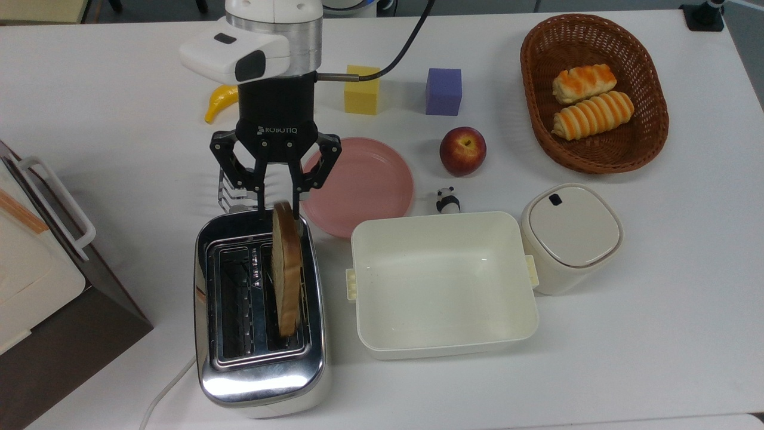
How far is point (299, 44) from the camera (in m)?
0.468
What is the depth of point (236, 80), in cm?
44.3
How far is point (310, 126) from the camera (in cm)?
54.7
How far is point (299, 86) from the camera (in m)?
0.499
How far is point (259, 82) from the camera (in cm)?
49.3
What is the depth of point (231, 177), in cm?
56.5
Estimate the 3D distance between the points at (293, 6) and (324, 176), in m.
0.188
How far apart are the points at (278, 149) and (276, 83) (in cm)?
8.2
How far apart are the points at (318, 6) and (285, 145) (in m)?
0.141
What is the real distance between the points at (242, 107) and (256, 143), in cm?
4.3
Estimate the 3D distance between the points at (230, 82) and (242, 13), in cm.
6.3
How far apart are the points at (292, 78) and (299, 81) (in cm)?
1.7
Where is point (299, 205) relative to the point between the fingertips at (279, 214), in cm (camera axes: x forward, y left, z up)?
-1.1, -2.5, 1.0
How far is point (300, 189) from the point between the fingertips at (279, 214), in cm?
5.1
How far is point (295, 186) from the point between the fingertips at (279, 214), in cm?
5.2
